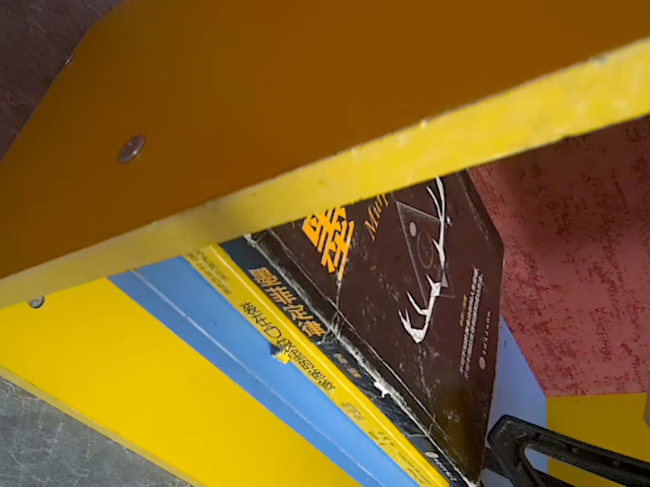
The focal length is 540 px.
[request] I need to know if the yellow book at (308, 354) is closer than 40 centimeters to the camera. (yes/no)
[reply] Yes.
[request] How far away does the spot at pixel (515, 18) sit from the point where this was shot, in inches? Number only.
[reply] 3.8
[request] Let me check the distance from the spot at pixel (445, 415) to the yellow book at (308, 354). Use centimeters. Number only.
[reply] 9.3
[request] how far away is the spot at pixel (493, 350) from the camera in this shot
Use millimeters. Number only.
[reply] 317
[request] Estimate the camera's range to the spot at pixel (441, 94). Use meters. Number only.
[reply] 0.096
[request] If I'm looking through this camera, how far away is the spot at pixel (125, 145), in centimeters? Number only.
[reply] 16.8
